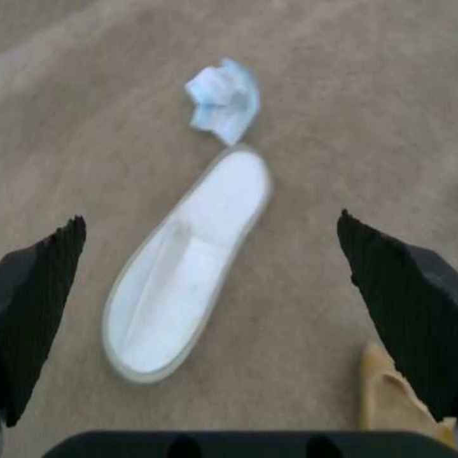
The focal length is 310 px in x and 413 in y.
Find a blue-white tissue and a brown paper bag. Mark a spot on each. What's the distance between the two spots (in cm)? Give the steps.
Blue-white tissue: pixel (224, 99), depth ≈ 50.3 cm
Brown paper bag: pixel (391, 395), depth ≈ 31.5 cm
Difference across the image ≈ 32.1 cm
Depth difference = 50.3 - 31.5 = 18.8 cm
Distance = √(difference across the image² + depth difference²) = √(32.1² + 18.8²) = 37.2 cm
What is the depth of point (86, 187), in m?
0.469
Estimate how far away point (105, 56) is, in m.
0.577
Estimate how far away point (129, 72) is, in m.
0.558
